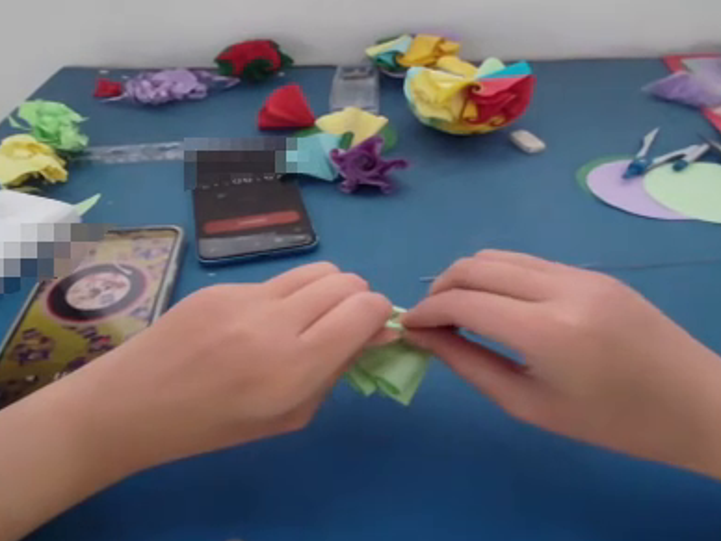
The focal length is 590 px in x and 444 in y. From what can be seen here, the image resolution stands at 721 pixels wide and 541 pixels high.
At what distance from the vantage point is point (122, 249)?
0.359 meters

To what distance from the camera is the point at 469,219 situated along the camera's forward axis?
1.293ft

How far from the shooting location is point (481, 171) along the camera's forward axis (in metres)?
0.440

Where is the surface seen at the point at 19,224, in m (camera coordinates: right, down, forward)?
(-0.212, -0.039, 0.356)

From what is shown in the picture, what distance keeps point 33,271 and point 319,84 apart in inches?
14.60

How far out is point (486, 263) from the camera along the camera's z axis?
0.222 meters

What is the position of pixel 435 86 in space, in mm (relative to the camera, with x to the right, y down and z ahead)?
(55, -182, 425)

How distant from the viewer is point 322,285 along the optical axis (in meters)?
0.213

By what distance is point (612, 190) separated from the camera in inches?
16.25

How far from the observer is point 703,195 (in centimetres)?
40.5

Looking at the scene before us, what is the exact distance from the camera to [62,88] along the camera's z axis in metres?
0.584

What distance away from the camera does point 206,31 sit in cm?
61.1

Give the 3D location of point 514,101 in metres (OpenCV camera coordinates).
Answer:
(0.114, -0.168, 0.431)

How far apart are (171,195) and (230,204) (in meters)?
0.059

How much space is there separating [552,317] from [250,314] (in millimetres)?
99
